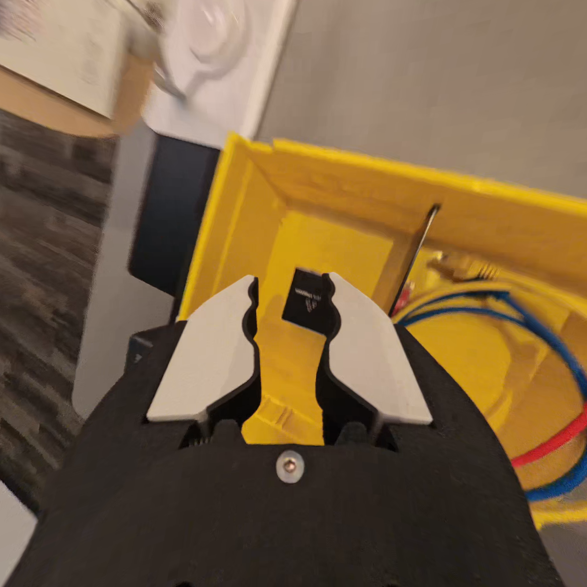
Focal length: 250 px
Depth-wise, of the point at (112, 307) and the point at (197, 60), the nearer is the point at (197, 60).
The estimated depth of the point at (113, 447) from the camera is 5 centimeters.
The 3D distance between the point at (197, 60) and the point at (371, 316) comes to 35 centimeters.
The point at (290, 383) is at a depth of 26 centimeters.
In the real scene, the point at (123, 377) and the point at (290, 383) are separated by 21 centimeters, point to point.
